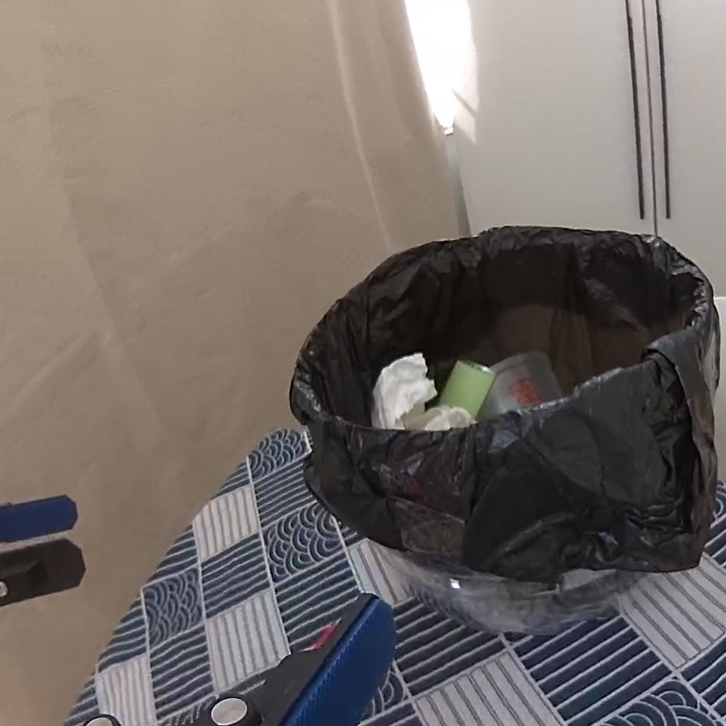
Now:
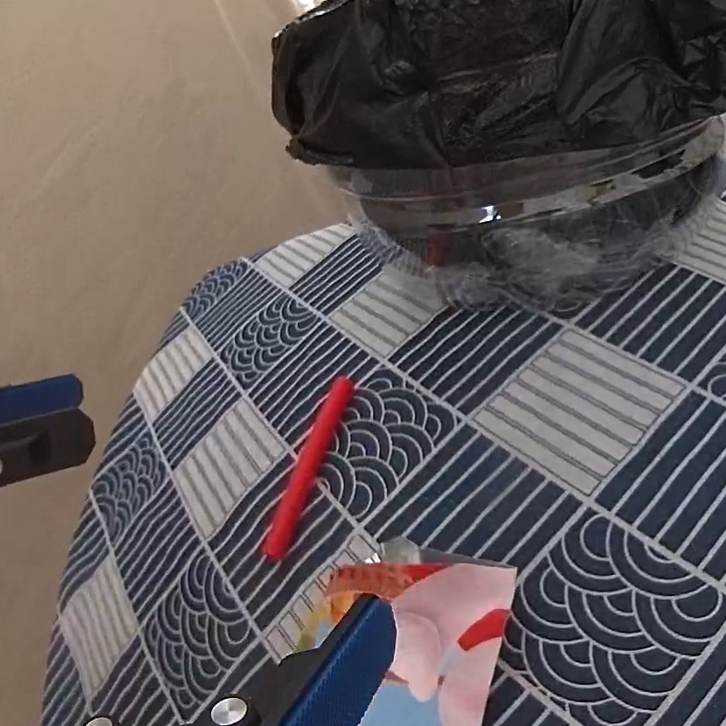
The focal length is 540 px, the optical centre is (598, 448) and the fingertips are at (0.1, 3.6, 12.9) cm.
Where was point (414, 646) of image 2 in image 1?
out of view
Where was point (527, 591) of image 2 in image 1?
out of view
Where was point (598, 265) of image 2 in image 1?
[526, 627]
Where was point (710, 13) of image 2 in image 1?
[609, 499]
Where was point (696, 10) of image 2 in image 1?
[594, 497]
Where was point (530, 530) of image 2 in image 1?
out of view
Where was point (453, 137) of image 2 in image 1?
[402, 538]
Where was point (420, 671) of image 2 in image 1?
out of view
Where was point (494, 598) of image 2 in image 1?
out of view
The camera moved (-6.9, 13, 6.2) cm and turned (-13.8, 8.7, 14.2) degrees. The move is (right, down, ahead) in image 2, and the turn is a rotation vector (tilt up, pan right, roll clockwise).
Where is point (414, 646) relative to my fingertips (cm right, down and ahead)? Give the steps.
In image 1: out of view, so can't triangulate
Depth ~ 17.5 cm
Right of the camera ~ -6.6 cm
Down from the camera ~ 7.1 cm
Offset = (right, down, depth) - fingertips = (-6.6, 7.1, 17.5) - (0.1, 3.6, 12.9) = (-6.7, 3.5, 4.6) cm
Between the fingers? no
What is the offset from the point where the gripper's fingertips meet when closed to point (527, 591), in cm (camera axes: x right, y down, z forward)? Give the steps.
In image 1: out of view, so can't triangulate
Depth ~ 20.5 cm
Right of the camera ~ -2.8 cm
Down from the camera ~ 5.6 cm
Offset = (right, down, depth) - fingertips = (-2.8, 5.6, 20.5) - (0.1, 3.6, 12.9) = (-2.9, 2.0, 7.6) cm
Between the fingers? no
